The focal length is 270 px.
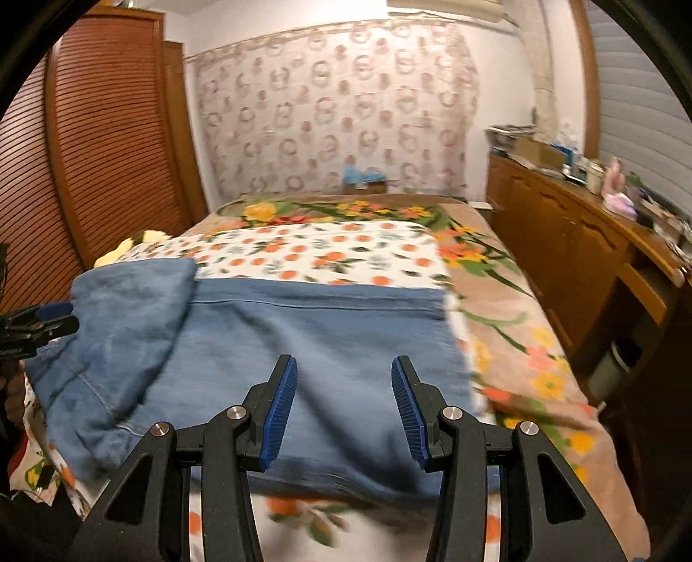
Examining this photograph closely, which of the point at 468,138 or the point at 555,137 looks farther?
the point at 468,138

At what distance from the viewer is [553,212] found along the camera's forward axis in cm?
99.1

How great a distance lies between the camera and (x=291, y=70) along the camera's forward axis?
141.7 centimetres

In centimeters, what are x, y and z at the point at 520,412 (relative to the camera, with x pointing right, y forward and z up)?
(30.2, 37.0, -20.4)

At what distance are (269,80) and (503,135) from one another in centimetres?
165.8

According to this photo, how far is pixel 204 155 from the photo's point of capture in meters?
1.80

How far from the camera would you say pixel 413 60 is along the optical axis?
131.5 cm

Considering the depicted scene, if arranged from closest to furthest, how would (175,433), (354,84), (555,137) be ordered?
(175,433), (555,137), (354,84)

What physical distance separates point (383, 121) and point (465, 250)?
1.31 meters

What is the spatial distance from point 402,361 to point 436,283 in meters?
0.16

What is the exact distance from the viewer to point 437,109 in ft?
4.94

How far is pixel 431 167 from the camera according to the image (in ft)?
5.74

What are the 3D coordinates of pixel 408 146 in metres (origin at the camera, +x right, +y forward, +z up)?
(0.450, 1.688, 1.019)

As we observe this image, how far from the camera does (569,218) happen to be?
87.3 centimetres

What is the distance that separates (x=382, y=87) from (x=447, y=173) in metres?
0.77

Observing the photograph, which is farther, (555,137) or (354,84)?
(354,84)

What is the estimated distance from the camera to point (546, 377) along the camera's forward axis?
42.0cm

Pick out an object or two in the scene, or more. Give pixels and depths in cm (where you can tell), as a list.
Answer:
- pants (312,341)
- floral blanket (519,346): 48.6 cm
